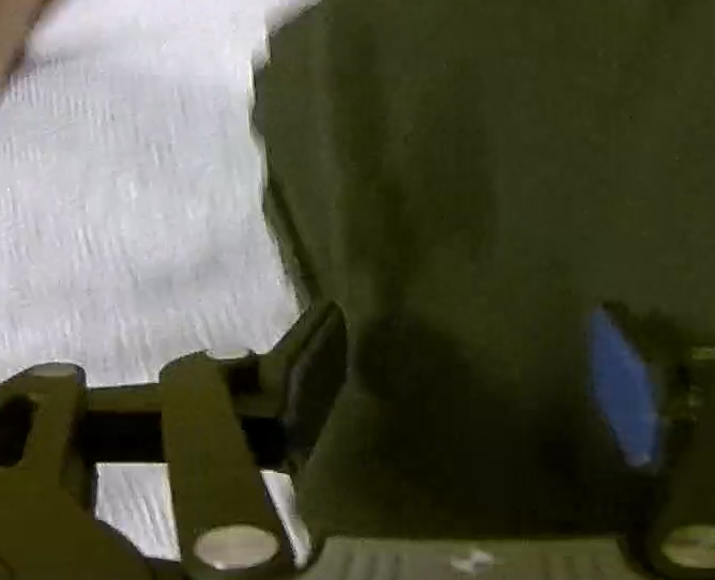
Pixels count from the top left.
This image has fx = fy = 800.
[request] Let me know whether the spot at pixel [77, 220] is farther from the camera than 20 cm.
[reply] yes
